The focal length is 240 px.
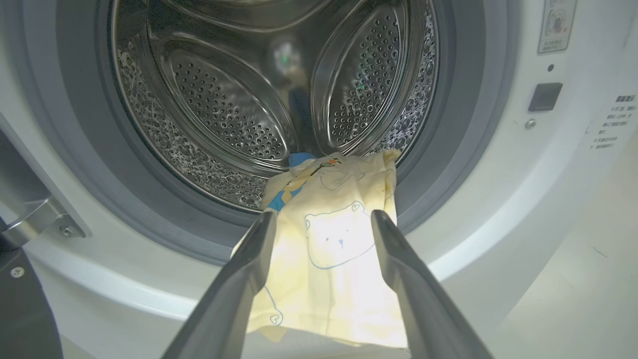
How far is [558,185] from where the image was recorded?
7.40 inches

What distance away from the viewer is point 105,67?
166 millimetres

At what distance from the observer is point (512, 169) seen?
185 mm

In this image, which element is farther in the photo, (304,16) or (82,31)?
(304,16)

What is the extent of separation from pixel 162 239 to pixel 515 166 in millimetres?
295

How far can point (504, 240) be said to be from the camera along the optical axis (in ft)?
0.720

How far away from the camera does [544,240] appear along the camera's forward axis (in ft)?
0.716

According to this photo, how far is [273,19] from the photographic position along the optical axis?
1.321 ft

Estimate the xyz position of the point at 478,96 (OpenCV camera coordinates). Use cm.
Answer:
(11.3, -6.8, 16.9)

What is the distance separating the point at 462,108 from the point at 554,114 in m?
0.058

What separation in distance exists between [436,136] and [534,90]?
0.071 m

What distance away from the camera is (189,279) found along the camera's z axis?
0.231m

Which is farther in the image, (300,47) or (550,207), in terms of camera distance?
(300,47)

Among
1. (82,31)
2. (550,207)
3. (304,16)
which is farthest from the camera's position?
(304,16)

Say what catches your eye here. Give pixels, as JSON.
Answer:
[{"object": "shiny drum", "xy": [224, 110]}, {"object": "grey rubber ring", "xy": [448, 125]}]

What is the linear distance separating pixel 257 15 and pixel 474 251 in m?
0.468

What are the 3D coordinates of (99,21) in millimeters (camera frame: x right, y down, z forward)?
(-149, -115, 153)

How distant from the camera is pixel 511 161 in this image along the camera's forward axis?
0.598 ft
